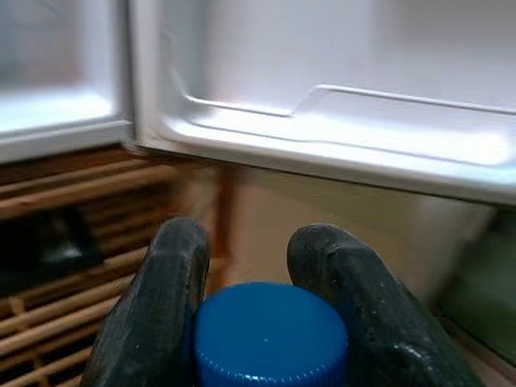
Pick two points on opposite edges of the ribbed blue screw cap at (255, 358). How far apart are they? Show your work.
True size ≈ 2.5 cm
Edge pixels: (195, 358), (346, 358)
Size in the image = 346 - 195 = 151 px
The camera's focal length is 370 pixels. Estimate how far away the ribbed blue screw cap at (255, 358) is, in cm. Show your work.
Depth = focal length · true size / size in the image = 370 · 2.5 / 151 = 6.1 cm
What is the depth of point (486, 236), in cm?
85.1
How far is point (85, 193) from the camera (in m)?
0.387
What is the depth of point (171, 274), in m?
0.070
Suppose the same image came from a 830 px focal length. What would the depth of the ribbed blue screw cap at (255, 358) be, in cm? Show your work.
Depth = focal length · true size / size in the image = 830 · 2.5 / 151 = 13.7 cm
